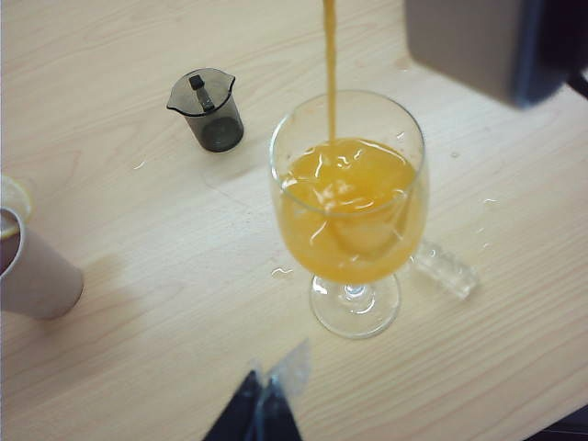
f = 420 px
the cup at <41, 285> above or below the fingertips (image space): above
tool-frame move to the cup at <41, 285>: left 199 millimetres, then down 126 millimetres, then forward 200 millimetres
